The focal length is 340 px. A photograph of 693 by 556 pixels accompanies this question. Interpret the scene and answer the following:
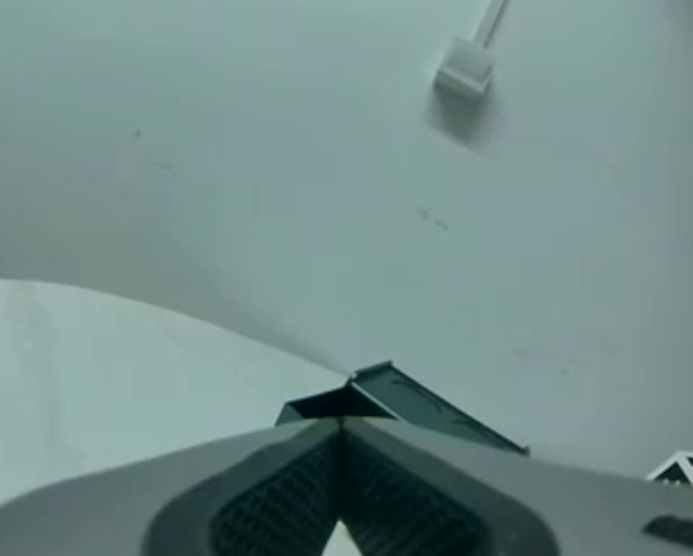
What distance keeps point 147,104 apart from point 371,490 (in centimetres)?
74.3

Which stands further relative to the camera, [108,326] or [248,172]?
[248,172]

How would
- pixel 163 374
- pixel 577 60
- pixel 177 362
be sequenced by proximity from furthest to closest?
pixel 577 60 > pixel 177 362 > pixel 163 374

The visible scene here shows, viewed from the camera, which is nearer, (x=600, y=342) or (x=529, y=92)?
(x=529, y=92)

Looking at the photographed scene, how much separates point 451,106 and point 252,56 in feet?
1.243

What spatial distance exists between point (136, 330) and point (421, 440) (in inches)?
16.61

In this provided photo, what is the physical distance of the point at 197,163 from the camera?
58.4 centimetres

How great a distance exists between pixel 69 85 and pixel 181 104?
0.314m

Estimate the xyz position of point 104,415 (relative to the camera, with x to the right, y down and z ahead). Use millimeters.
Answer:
(-208, 122, 253)

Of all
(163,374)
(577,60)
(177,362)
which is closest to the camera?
(163,374)

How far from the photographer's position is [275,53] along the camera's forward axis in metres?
0.554

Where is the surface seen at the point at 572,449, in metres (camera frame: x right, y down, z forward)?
(0.478, 0.368, 0.625)

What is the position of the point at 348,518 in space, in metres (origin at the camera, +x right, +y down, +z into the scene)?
(0.001, 0.081, 0.104)

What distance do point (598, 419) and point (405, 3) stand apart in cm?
92.0

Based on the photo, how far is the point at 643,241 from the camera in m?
0.571

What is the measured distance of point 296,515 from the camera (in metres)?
0.084

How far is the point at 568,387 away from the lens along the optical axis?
2.003ft

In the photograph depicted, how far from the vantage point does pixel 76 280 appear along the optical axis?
620 mm

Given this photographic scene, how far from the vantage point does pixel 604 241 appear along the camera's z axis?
1.887 ft

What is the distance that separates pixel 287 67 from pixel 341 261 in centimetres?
37.1

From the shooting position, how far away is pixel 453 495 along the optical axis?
68 mm

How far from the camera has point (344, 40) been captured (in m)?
0.547

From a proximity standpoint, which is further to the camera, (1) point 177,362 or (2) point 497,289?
(2) point 497,289
